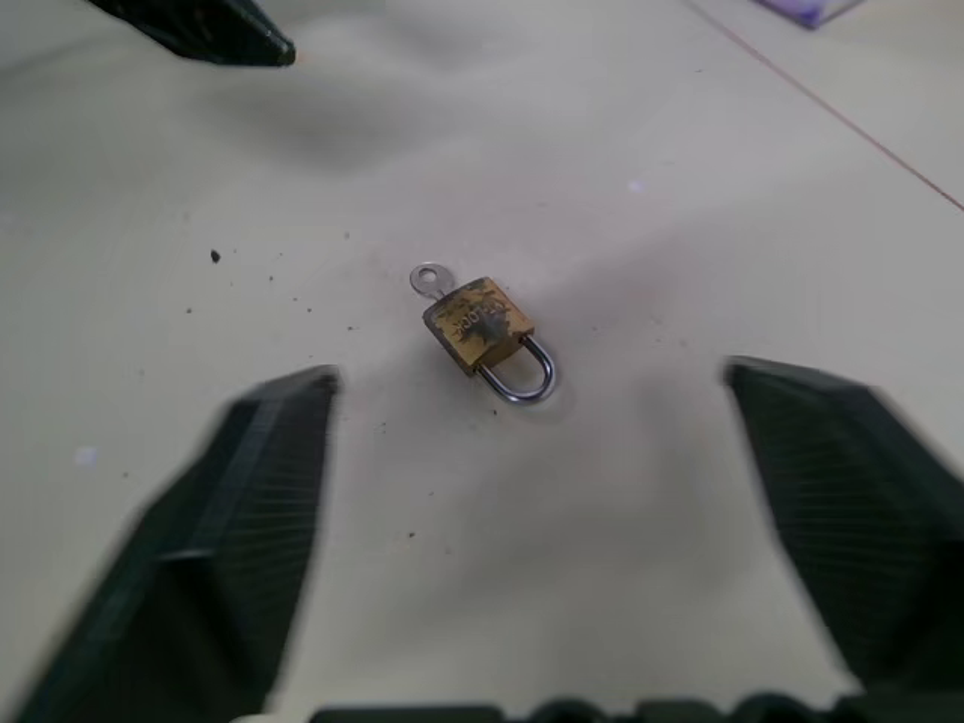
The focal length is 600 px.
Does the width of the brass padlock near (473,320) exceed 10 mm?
yes
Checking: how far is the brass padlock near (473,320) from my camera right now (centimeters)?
Its depth is about 16.4 cm.
